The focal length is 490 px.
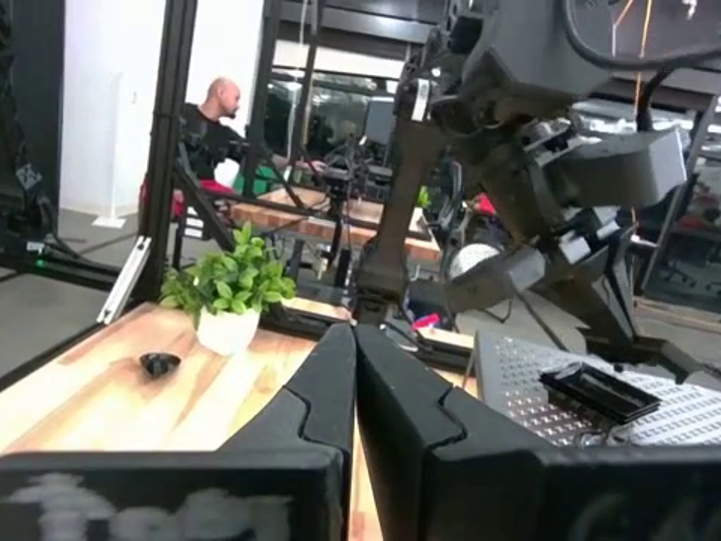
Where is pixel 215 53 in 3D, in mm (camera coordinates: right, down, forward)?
(-1138, -1700, 3717)

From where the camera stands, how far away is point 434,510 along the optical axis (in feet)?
0.20

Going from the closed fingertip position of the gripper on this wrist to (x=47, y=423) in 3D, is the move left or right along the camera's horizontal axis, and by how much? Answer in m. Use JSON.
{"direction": "left", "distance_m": 0.302}

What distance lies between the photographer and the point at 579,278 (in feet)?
1.05

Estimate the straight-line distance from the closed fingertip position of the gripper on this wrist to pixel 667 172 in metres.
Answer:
0.25

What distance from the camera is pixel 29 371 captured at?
51.3 centimetres

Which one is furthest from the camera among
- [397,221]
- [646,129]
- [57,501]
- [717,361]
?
[717,361]

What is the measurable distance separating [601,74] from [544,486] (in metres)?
0.26

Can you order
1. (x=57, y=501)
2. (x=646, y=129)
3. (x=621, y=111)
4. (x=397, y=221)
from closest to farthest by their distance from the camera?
(x=57, y=501), (x=646, y=129), (x=397, y=221), (x=621, y=111)

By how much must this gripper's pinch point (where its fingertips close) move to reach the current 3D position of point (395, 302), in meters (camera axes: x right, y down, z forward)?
(0.052, 0.032, 0.655)

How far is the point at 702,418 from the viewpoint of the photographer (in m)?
0.40

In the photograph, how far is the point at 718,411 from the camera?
0.43 meters

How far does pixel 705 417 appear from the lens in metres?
0.41

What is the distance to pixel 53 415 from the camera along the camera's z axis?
17.88 inches

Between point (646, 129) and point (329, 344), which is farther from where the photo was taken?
point (646, 129)

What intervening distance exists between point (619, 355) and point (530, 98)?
8.22 inches

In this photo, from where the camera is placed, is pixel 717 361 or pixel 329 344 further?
pixel 717 361

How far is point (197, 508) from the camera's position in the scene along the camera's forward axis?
0.109ft

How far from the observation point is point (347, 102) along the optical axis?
4041 mm

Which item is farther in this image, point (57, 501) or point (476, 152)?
point (476, 152)

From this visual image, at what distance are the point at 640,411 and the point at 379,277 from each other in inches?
16.52

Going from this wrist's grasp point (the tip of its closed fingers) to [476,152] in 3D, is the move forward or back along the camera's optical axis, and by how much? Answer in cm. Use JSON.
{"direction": "forward", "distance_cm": 22.4}

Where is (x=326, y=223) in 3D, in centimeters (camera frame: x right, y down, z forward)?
(-13.0, -17.6, 181.7)

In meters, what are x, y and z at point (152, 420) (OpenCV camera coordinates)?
(-0.215, 0.154, 0.486)

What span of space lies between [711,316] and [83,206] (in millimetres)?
5766

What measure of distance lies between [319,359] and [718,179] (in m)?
5.56

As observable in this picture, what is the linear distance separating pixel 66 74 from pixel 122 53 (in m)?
0.45
